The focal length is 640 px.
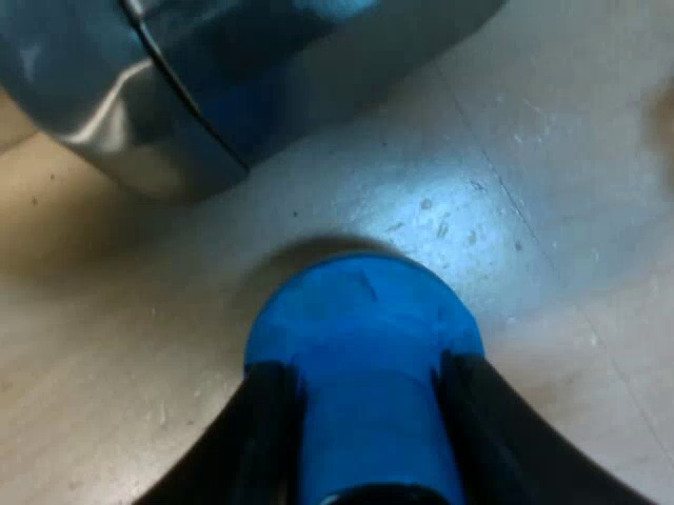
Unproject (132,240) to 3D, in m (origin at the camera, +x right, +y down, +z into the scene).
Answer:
(-0.050, -0.007, 0.149)

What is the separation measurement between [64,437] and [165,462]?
2.4 centimetres

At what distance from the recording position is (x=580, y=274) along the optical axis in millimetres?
160

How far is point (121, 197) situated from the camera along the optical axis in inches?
5.81

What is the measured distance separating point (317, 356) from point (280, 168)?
5.5 centimetres

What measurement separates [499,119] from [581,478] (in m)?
0.097

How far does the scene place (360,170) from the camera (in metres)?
0.151

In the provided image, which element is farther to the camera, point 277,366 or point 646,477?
point 646,477

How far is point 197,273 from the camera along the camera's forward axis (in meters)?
0.151

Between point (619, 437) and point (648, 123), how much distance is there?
0.080m

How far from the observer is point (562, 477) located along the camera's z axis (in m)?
0.078

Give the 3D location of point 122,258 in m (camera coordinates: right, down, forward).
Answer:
(-0.052, -0.002, 0.150)

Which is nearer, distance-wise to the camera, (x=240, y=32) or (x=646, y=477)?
(x=240, y=32)

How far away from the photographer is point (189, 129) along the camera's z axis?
102mm

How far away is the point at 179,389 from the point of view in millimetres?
155

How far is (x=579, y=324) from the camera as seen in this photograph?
161 mm

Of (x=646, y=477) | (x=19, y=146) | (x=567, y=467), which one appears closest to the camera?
(x=567, y=467)

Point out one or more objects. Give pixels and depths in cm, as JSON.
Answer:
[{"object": "wooden table", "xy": [548, 189], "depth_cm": 15.6}, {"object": "blue tamper", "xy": [363, 316], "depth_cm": 11.9}]
